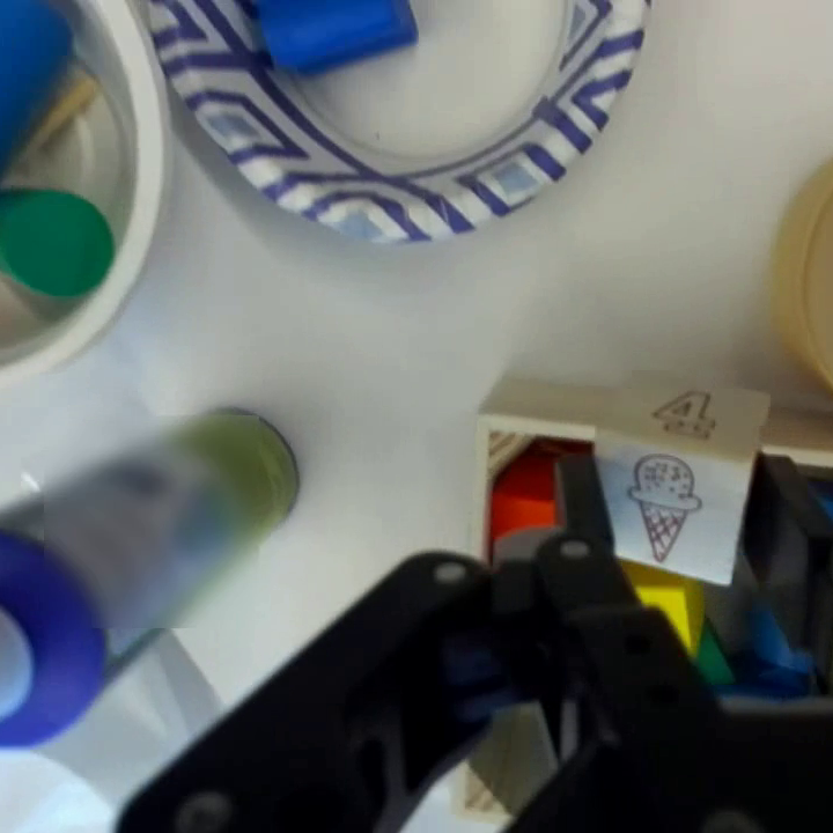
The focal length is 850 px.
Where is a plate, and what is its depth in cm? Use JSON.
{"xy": [405, 146], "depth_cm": 27.9}
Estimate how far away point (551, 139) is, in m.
0.247
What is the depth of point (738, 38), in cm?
27.0
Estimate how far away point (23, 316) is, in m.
0.283
